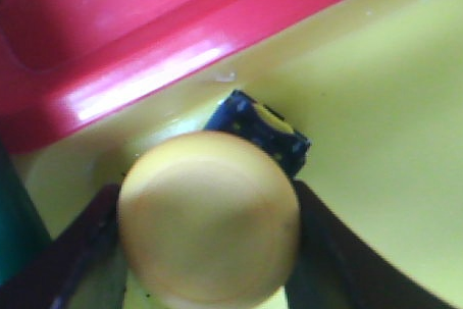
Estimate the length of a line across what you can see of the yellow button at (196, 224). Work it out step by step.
Real size: about 3.5 cm
Opposite edges: (121, 230), (298, 216)
Size in the image = sqrt((298 - 121)^2 + (230 - 216)^2) = 178 px
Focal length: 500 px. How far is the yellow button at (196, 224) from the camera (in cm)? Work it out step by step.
Depth = focal length * real size / size in the image = 500 * 3.5 / 178 = 9.8 cm
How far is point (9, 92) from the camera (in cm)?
16.8
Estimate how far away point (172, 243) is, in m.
0.10
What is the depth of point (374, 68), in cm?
17.1
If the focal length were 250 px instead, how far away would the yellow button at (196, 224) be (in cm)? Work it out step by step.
Depth = focal length * real size / size in the image = 250 * 3.5 / 178 = 4.9 cm
